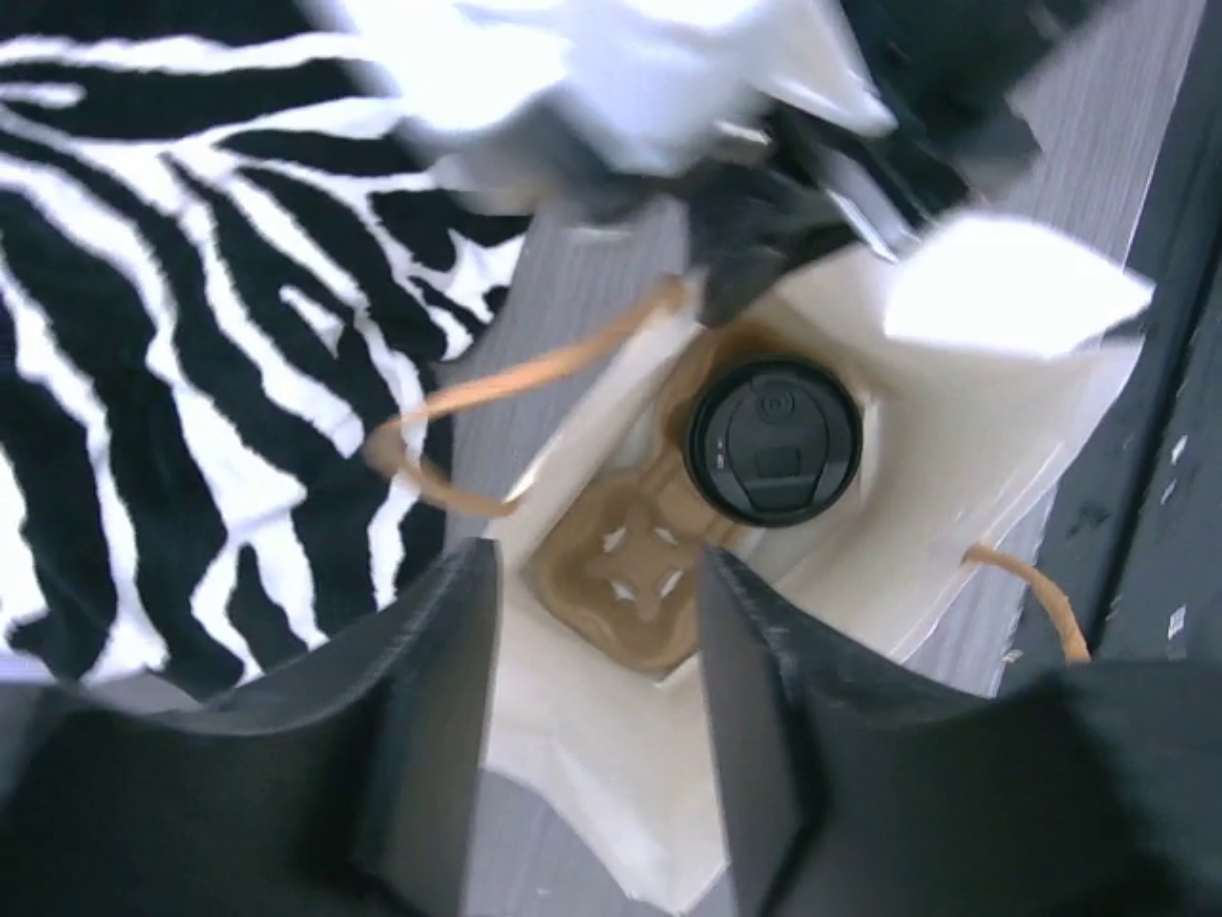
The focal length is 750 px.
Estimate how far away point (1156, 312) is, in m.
0.423
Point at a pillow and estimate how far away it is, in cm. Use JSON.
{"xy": [155, 287], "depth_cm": 41.8}
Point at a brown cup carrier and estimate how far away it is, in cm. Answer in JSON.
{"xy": [621, 562], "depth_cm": 44.7}
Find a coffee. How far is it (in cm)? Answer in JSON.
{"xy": [774, 440], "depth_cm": 36.7}
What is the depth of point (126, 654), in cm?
45.8
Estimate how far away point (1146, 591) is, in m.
0.404
